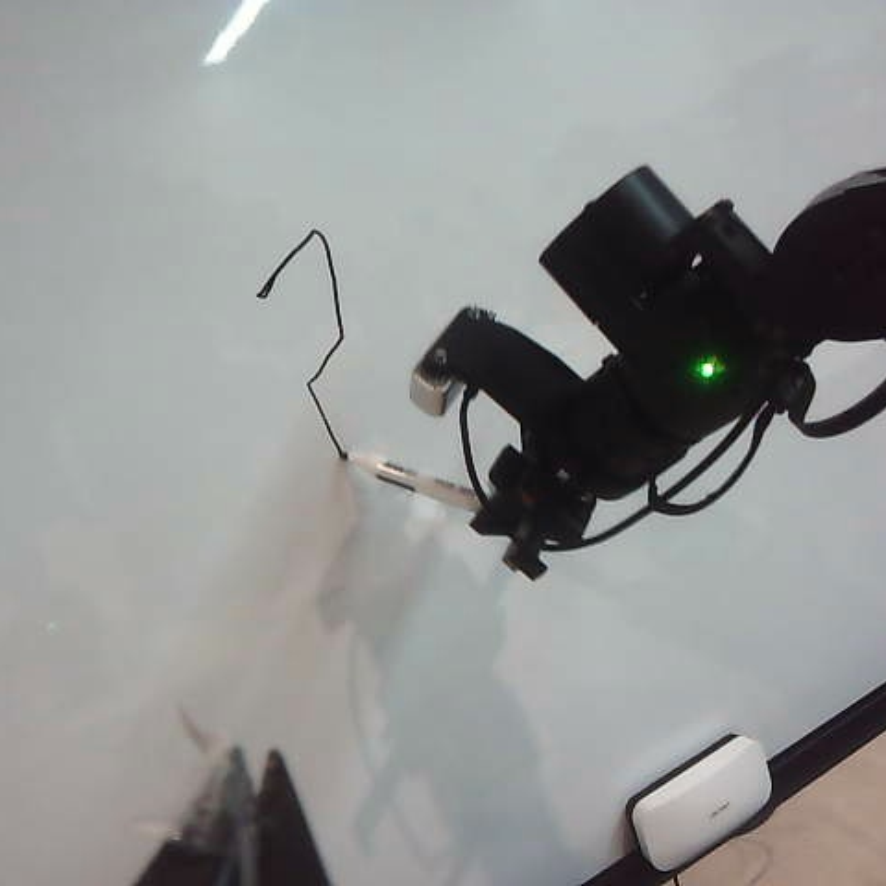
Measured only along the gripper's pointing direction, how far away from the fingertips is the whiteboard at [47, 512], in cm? around 34.8 cm
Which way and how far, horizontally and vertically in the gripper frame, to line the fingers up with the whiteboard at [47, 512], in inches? 6.4 in left, 7.7 in down
